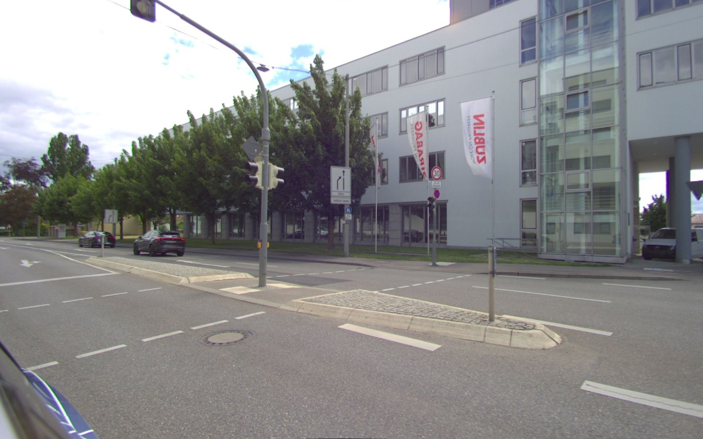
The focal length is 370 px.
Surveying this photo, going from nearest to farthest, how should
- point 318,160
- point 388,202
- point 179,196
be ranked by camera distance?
point 318,160 < point 388,202 < point 179,196

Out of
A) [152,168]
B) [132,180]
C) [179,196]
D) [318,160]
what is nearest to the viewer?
[318,160]

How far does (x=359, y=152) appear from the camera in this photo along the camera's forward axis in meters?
23.8

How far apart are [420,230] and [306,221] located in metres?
14.5

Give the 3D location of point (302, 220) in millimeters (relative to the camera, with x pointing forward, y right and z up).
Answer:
(35627, -4222, -187)

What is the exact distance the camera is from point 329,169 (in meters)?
19.1

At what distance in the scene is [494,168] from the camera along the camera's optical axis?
1775 cm

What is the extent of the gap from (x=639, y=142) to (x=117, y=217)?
49.1 meters

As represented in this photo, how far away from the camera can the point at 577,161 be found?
879 inches

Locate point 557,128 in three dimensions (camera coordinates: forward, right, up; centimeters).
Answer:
(2022, 1169, 485)

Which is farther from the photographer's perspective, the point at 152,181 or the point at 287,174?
the point at 152,181

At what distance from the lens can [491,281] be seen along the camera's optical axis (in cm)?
1019

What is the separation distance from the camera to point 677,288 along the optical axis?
8990mm

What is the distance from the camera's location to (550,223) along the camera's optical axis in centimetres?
1902

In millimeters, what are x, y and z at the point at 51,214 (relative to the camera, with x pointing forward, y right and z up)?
(58622, -47242, 575)

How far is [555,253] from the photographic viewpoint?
1733cm

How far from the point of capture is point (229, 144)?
25817 millimetres

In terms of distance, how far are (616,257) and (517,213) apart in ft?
23.4

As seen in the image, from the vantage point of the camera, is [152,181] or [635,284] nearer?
[635,284]

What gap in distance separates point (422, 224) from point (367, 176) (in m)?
10.4

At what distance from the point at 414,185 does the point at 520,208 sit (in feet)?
24.8

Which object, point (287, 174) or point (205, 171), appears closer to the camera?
point (287, 174)

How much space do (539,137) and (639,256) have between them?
8182mm
